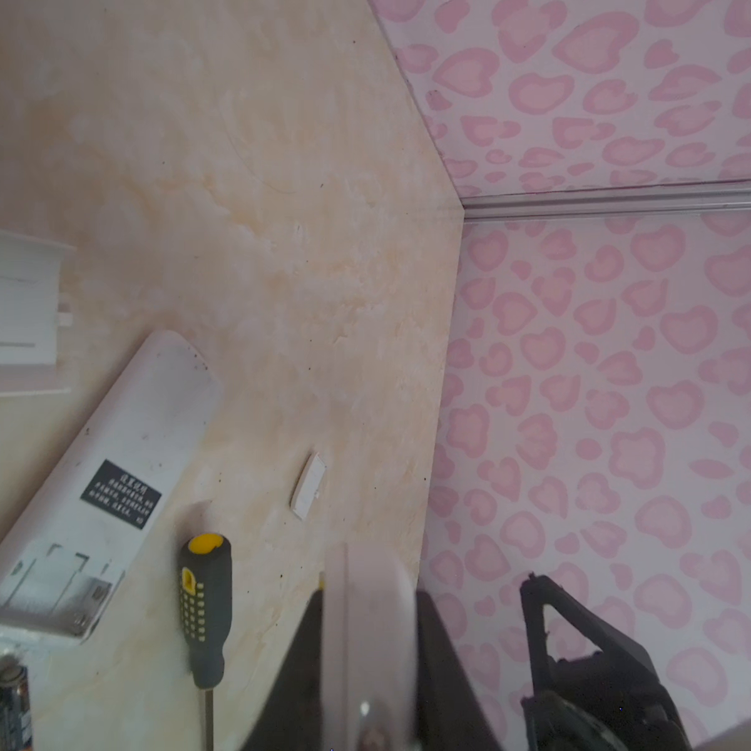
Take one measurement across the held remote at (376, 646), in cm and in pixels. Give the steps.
Actual size ≈ 1.5 cm
Opposite edges: (320, 646), (417, 646)
Size in pixels = 417 - 320 = 97 px
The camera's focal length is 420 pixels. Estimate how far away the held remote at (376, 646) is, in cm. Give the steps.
Distance from the camera = focal length × actual size / size in pixels = 420 × 1.5 / 97 = 6.5 cm
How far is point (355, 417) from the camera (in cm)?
43.3
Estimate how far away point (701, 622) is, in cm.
61.4
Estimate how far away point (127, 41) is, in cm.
18.9
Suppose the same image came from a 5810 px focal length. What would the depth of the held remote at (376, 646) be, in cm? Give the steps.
Distance from the camera = focal length × actual size / size in pixels = 5810 × 1.5 / 97 = 89.8 cm
